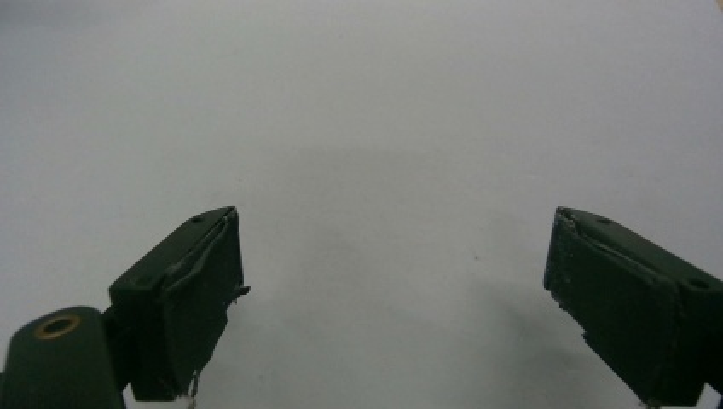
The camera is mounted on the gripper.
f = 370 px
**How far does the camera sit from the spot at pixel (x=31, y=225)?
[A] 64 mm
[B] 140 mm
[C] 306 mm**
B

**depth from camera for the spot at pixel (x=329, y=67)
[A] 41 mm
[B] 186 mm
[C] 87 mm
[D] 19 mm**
B

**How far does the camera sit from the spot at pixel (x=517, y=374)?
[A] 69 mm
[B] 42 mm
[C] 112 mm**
C

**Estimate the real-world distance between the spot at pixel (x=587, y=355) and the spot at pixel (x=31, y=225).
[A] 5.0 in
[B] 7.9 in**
B

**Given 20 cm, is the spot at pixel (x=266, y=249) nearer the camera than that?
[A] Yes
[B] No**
A

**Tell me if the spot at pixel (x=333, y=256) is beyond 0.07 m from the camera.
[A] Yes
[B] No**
A

